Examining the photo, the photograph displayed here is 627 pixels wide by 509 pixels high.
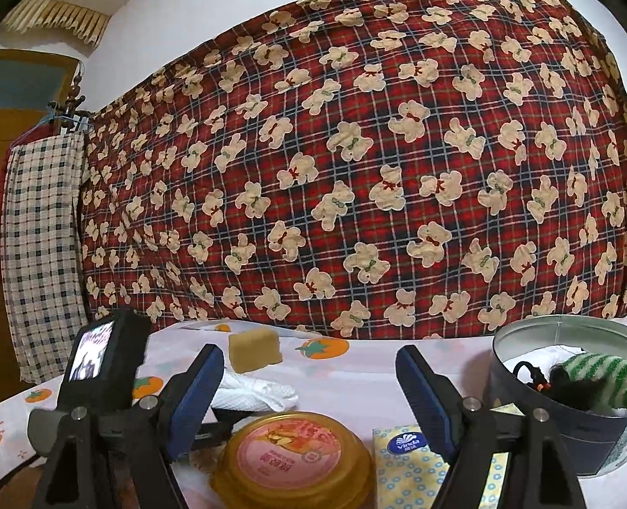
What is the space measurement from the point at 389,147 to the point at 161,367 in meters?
0.551

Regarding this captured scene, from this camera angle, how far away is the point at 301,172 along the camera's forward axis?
1.496 ft

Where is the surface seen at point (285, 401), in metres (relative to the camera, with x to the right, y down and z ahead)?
(-0.027, 0.142, 0.231)

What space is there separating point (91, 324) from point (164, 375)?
0.274 meters

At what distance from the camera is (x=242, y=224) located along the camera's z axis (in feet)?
1.662

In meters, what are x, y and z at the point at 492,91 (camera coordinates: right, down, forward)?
(0.324, -0.305, 0.336)

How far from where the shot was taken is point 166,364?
410mm

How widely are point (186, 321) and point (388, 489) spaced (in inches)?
26.04

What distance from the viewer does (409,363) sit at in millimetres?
101

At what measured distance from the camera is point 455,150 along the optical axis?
0.374m

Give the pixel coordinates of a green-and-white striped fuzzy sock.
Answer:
(599, 372)

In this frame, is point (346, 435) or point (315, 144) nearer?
point (346, 435)

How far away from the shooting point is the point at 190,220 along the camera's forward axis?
0.551 m

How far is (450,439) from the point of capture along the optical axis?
5.9 cm

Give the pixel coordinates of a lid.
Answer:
[295, 462]

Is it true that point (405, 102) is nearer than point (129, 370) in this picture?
No

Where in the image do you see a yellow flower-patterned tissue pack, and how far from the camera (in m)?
[410, 476], 0.112 m

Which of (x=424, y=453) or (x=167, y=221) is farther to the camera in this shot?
(x=167, y=221)

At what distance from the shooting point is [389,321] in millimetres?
456

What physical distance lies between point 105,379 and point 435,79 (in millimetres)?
560
